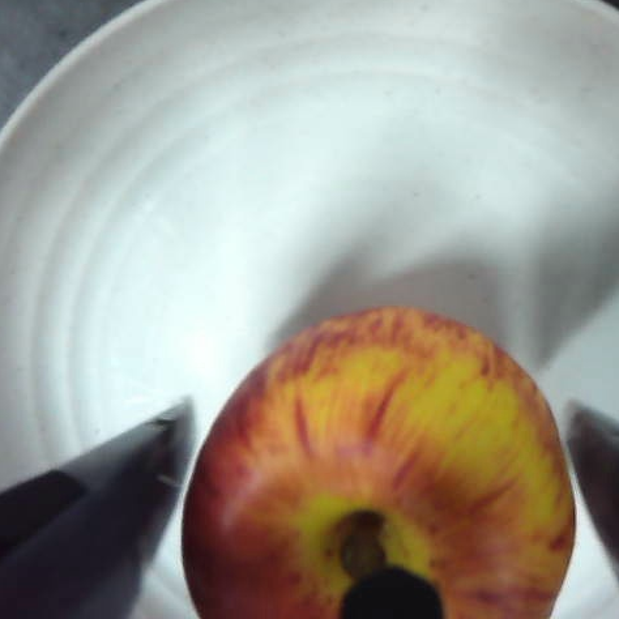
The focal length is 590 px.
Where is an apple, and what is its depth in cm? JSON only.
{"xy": [380, 469], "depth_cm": 8.4}
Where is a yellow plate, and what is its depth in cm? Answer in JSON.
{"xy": [346, 163], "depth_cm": 13.6}
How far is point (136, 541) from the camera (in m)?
0.104
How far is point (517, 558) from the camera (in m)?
0.087
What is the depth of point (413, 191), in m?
0.136
